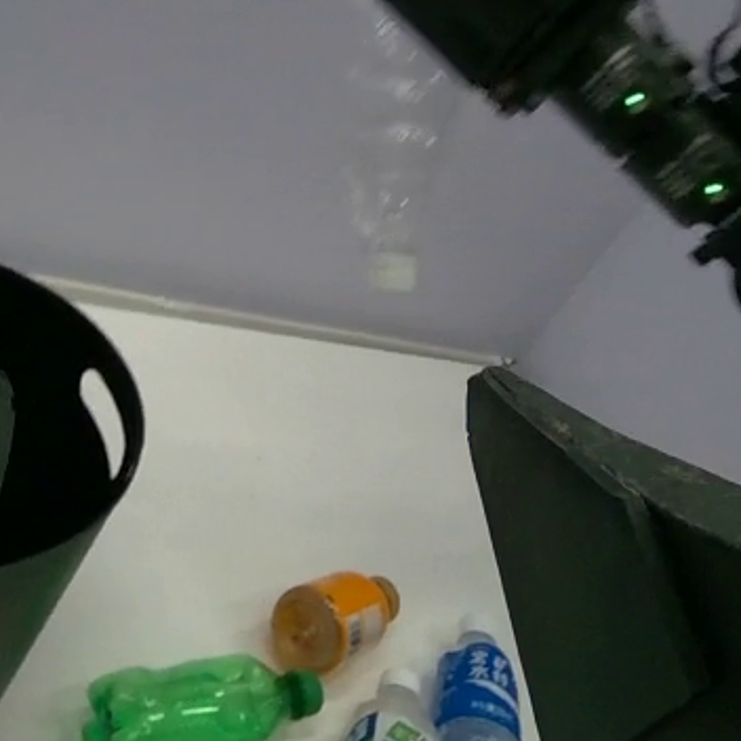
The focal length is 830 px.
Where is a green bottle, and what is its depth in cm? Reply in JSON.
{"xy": [196, 712], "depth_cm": 49.7}
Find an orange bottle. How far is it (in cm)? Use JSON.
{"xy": [329, 617], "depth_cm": 57.6}
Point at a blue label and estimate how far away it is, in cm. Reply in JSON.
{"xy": [478, 681], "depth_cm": 60.5}
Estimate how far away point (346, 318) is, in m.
1.045
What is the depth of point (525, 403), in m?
0.124
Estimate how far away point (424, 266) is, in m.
1.028
